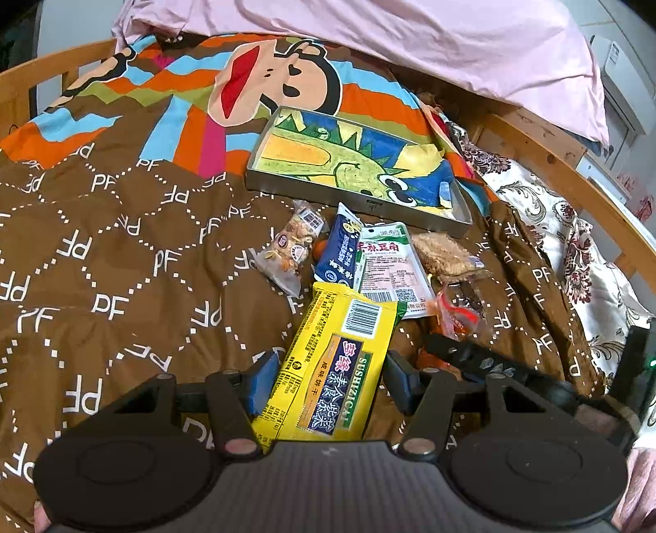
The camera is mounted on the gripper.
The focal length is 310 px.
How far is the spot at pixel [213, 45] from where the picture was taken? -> 52.8 cm
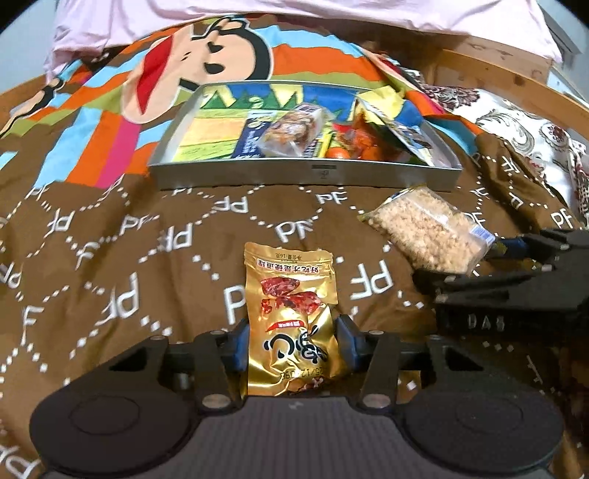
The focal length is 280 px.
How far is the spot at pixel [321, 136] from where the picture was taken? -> 32.0 cm
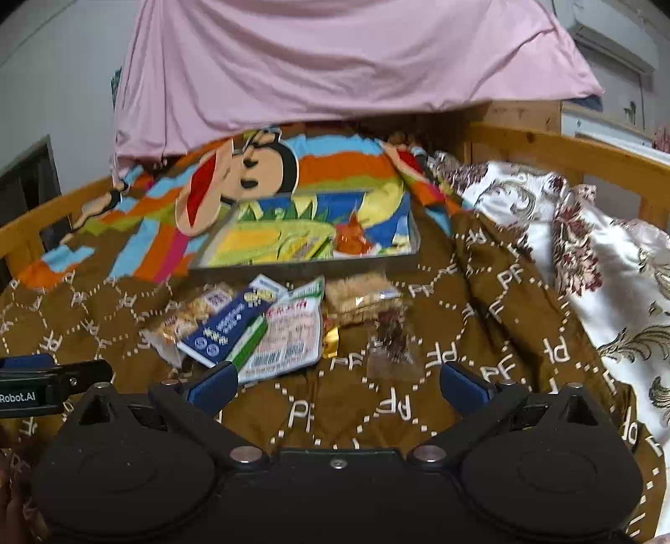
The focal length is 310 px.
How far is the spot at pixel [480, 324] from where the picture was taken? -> 28.6 cm
